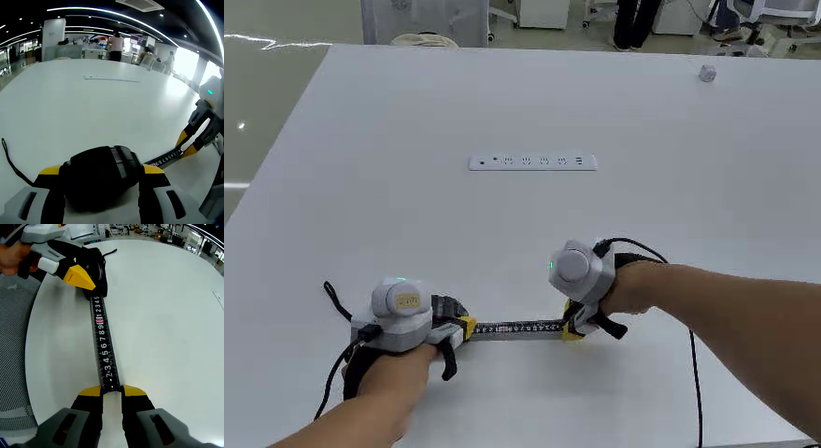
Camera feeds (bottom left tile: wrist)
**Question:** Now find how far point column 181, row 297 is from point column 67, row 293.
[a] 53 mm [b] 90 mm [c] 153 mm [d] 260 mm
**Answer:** d

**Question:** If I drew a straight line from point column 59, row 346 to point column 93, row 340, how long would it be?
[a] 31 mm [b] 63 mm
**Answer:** b

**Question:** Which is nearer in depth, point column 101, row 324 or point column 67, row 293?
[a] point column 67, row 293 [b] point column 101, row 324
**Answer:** b

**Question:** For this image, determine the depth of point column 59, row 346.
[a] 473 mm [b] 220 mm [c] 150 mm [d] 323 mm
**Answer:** c

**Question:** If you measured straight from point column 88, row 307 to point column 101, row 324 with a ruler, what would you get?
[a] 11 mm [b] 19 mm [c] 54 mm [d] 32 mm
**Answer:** c

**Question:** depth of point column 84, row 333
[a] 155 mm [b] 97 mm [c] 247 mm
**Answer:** a

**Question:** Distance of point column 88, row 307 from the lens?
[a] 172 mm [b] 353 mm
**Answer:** a

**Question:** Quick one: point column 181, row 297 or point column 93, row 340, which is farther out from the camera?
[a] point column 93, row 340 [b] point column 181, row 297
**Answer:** b

